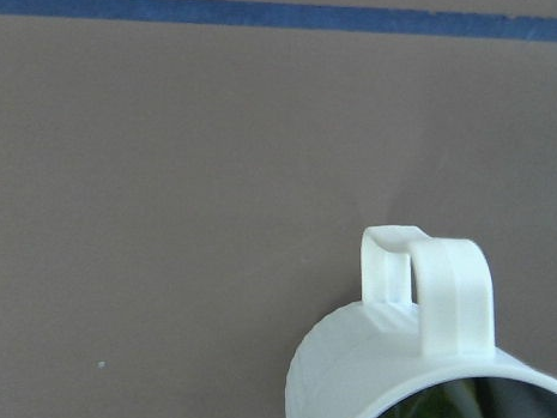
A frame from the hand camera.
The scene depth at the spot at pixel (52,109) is 22.0 cm.
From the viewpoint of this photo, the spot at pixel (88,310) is 22.5 cm away.
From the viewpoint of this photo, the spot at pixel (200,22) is 22.3 cm away.
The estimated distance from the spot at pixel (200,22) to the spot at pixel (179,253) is 9.4 cm.
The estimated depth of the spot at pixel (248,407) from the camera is 23.1 cm.
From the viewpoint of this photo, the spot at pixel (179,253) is 22.7 cm away.
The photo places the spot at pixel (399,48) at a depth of 23.0 cm.
